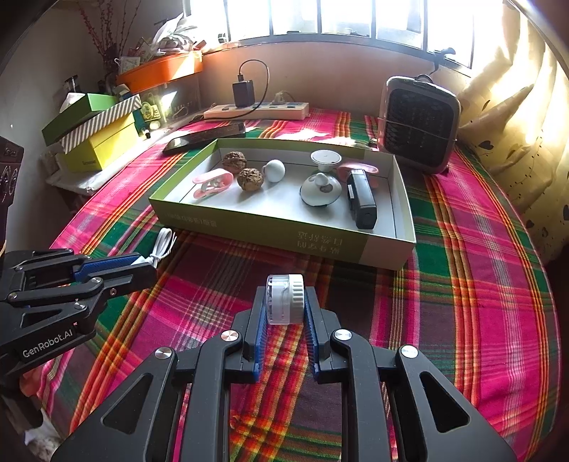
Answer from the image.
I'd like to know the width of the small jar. About 19 millimetres, judging by the image.
